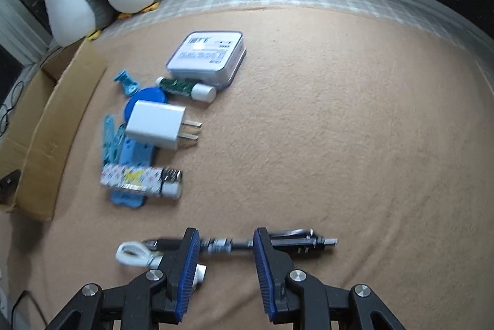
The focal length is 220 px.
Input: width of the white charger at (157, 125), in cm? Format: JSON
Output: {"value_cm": 3.9}
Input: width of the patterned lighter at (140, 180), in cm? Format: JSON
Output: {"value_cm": 2.4}
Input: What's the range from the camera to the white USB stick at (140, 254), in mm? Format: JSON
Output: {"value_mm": 156}
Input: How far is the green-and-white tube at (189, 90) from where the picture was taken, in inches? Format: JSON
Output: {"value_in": 7.7}
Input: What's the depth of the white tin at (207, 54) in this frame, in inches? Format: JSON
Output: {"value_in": 7.6}
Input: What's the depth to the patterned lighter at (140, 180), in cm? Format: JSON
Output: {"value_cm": 17.1}
